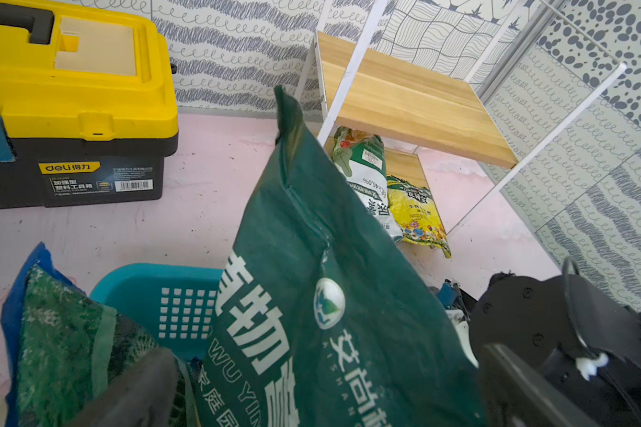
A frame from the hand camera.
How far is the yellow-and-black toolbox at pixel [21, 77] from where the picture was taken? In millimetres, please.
285 millimetres, roughly.

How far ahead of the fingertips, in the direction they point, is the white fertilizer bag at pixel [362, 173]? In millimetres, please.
402 millimetres.

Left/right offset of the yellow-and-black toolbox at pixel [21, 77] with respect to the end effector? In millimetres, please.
I'd say 270 millimetres left.

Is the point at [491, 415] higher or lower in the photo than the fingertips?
The point at [491, 415] is lower in the photo.

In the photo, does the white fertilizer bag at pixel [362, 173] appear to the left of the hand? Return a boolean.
false

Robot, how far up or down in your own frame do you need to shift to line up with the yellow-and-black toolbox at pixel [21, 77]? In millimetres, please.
Just 38 millimetres up.

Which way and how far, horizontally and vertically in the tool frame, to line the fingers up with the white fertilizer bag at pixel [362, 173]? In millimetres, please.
Go 57 millimetres right and 129 millimetres down.

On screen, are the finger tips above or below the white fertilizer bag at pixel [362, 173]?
In the picture, the finger tips are below the white fertilizer bag at pixel [362, 173].

